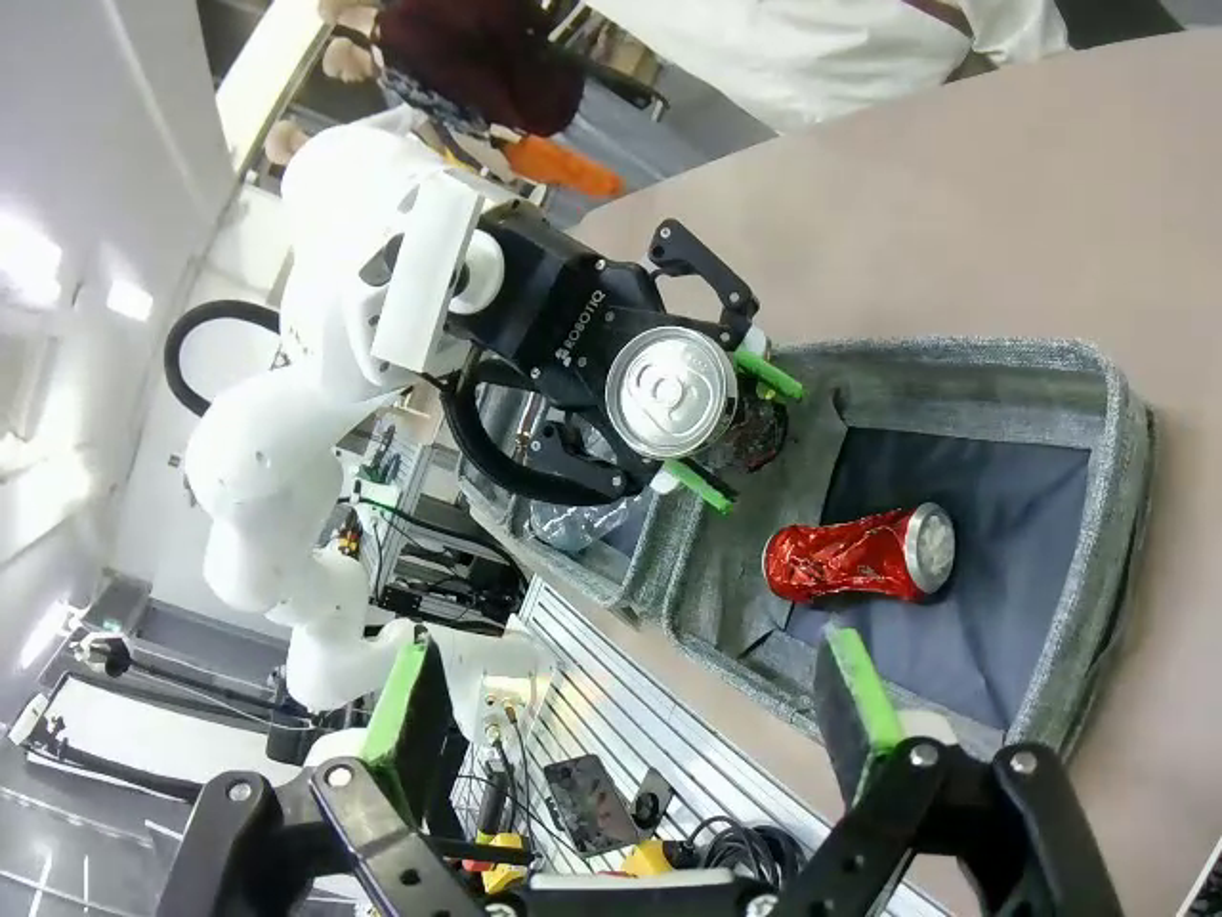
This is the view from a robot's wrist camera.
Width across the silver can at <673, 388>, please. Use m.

about 0.056 m

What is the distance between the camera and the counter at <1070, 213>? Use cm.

about 37.4 cm

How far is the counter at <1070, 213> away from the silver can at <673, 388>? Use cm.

about 32.7 cm

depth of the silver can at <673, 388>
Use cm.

about 29.2 cm

